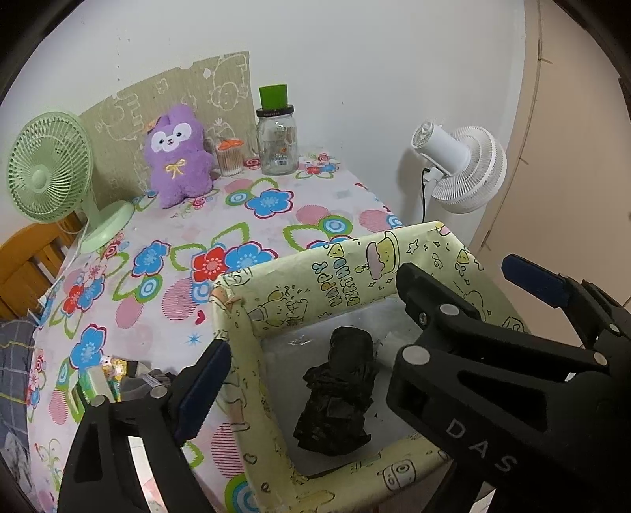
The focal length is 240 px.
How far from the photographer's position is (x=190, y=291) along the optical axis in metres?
0.273

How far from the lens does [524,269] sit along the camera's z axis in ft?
0.382

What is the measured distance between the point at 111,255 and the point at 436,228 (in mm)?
508

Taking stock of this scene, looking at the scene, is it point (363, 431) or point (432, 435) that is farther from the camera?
point (363, 431)

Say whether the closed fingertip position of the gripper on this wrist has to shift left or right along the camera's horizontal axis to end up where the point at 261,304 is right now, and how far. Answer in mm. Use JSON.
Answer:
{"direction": "left", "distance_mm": 42}

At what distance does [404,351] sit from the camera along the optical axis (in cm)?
6.1

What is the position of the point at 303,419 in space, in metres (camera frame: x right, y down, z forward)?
(-0.011, 0.102, 0.151)

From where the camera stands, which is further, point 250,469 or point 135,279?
point 135,279

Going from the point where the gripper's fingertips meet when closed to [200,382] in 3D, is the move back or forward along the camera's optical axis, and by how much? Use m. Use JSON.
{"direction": "back", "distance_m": 0.049}

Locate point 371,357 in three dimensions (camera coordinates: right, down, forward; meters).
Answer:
(0.045, 0.068, 0.192)

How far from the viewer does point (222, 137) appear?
478mm

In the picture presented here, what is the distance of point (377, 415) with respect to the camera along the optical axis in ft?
0.575

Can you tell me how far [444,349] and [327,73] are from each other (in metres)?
0.635

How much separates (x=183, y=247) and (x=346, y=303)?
0.871 feet

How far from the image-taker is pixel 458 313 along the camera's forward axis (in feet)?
0.231

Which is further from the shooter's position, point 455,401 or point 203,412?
point 203,412

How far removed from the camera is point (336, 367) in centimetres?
17.2

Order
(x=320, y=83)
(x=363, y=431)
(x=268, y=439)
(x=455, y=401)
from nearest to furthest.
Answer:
(x=455, y=401)
(x=268, y=439)
(x=363, y=431)
(x=320, y=83)

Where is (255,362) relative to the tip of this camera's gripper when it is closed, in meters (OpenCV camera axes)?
(-0.045, 0.028, 0.036)

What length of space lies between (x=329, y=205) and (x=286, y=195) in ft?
0.268

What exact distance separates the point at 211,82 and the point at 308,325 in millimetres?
543

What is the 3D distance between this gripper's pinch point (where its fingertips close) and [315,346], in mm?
91

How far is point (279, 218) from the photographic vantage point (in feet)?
1.183

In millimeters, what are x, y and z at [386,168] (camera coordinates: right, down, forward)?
(219, -346, 706)

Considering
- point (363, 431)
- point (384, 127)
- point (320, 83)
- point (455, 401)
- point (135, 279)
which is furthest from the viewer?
point (384, 127)

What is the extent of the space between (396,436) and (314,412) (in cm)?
7.8

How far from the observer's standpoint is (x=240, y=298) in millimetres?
160
